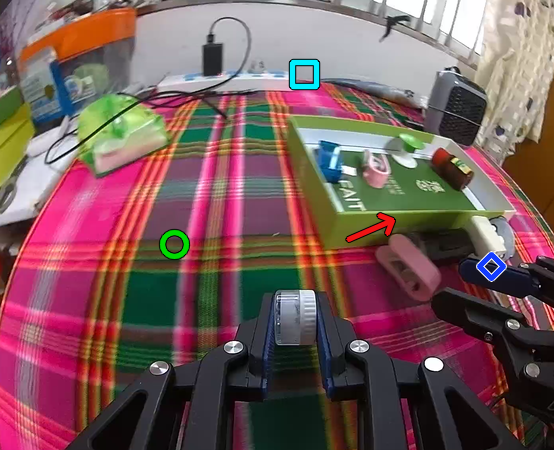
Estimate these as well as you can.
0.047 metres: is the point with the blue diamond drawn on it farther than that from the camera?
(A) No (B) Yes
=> (B) Yes
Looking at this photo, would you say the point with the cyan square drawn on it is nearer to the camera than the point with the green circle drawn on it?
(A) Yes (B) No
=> (B) No
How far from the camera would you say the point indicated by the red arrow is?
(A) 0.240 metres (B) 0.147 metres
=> (B) 0.147 metres
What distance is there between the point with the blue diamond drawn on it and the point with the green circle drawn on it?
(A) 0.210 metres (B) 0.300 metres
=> (A) 0.210 metres
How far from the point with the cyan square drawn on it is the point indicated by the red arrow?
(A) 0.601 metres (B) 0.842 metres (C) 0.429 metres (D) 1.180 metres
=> (A) 0.601 metres
